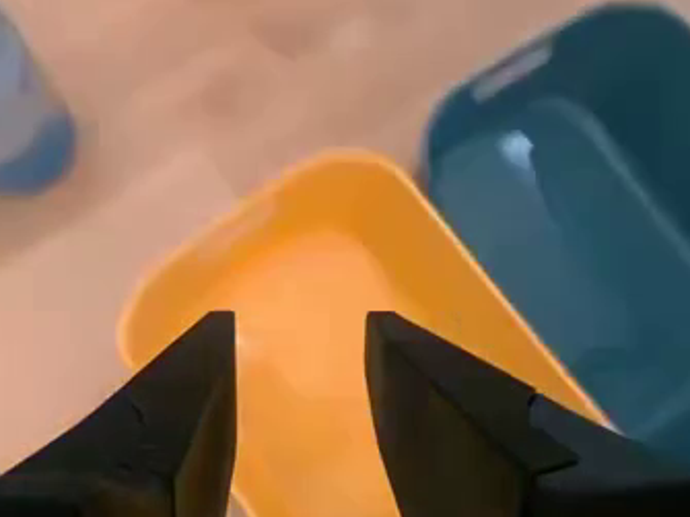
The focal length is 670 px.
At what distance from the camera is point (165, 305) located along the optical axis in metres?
0.30

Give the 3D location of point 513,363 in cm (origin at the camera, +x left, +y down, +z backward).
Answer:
(-7.2, 4.5, -30.9)

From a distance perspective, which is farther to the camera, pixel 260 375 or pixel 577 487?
pixel 260 375

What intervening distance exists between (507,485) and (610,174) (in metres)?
0.36

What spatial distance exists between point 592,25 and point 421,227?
13.0 centimetres

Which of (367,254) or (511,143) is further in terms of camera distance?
(511,143)

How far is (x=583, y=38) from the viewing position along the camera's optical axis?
33.9 centimetres

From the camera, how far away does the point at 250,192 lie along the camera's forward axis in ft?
1.20

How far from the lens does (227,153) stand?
36.7cm

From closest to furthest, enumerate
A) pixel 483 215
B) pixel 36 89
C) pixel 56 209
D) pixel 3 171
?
pixel 36 89, pixel 3 171, pixel 56 209, pixel 483 215

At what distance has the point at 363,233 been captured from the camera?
35.2 centimetres

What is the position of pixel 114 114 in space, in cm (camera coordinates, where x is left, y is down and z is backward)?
(13.1, -8.2, -36.0)

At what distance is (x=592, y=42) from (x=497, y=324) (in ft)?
0.50

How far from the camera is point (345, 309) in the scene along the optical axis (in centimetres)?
36.3

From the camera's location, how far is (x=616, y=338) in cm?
38.1

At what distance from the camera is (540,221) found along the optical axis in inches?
15.18

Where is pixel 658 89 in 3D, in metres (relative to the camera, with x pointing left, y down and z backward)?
(-0.154, -0.085, -0.356)

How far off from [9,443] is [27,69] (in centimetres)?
19.0

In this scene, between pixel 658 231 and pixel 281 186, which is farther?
pixel 658 231

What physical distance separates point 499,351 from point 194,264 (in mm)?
141

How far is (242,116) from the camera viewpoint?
0.37 m

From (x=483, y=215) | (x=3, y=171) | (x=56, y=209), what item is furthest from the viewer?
(x=483, y=215)

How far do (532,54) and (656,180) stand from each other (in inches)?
4.45
